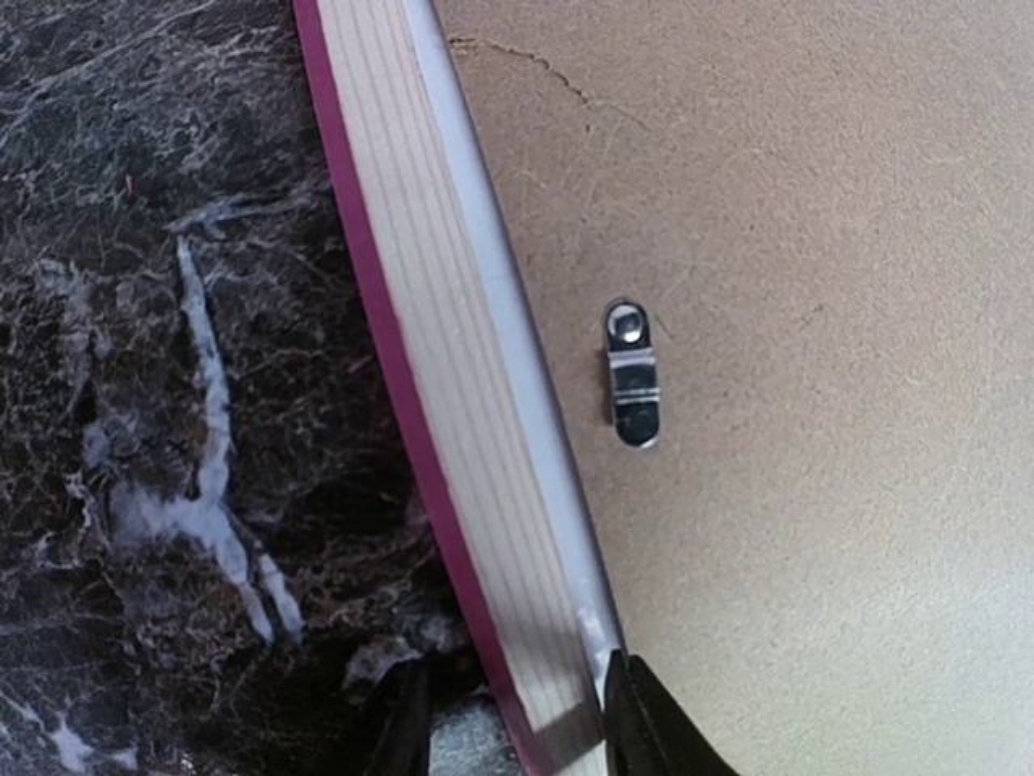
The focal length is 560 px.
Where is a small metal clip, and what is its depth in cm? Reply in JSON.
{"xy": [626, 324], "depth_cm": 10.7}
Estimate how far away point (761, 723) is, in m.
0.121
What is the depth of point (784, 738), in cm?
12.3
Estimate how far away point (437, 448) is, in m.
0.091
